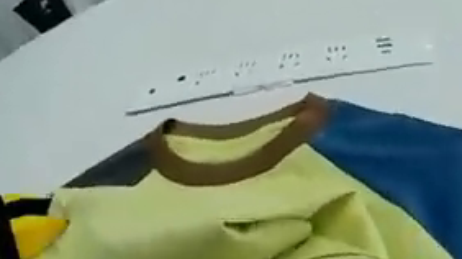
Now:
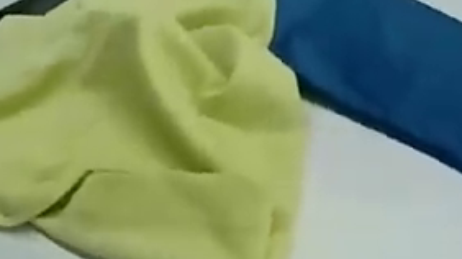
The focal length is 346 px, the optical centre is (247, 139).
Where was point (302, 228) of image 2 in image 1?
out of view
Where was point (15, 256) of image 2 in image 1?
out of view
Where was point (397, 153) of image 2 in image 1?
out of view
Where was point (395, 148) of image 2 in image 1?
out of view
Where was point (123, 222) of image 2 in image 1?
out of view
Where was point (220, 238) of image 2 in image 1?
out of view
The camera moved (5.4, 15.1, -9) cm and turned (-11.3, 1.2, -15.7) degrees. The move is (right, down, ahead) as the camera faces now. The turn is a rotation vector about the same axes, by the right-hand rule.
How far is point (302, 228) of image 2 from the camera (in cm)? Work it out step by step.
Match in image 1: out of view, so can't triangulate
Estimated depth ≈ 13.7 cm
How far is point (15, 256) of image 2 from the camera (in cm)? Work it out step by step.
Match in image 1: out of view, so can't triangulate
Estimated depth ≈ 14.5 cm
